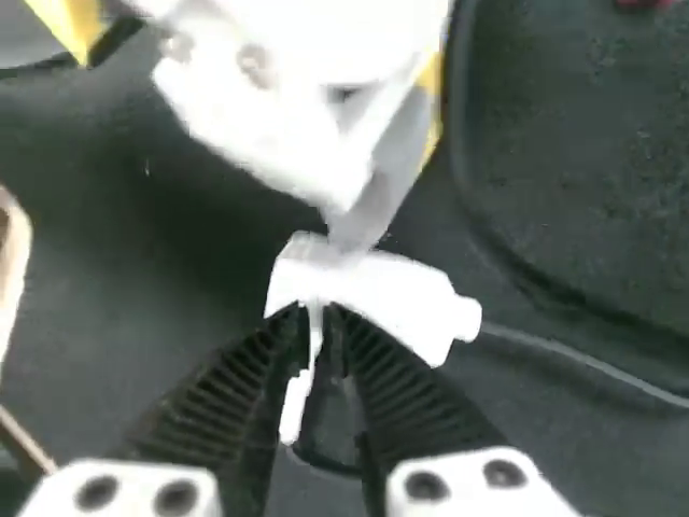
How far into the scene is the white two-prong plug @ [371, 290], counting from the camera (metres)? 0.131 m
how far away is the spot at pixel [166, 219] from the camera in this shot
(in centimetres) 15.0 cm
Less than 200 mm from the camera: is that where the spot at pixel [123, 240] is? Yes
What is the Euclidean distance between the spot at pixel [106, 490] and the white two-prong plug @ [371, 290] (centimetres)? 7.6 cm
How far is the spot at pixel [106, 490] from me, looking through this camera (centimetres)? 7.5 cm
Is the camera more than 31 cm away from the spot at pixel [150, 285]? No
